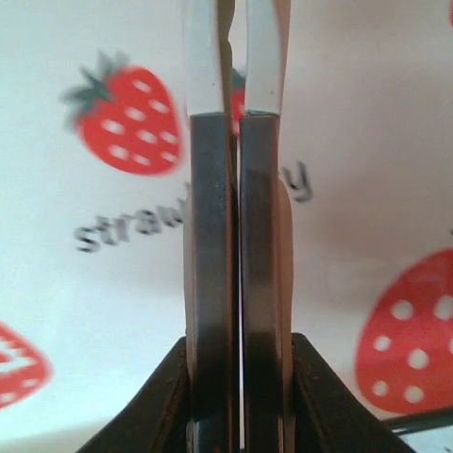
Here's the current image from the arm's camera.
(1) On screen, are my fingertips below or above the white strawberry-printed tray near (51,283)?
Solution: below
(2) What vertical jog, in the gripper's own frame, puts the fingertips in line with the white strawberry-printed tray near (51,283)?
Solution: down 2.7 cm
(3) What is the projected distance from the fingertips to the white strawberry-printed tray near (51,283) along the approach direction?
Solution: approximately 6.9 cm
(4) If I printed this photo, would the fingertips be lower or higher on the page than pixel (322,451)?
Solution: higher
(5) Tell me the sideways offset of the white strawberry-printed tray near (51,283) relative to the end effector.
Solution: left 8.6 cm
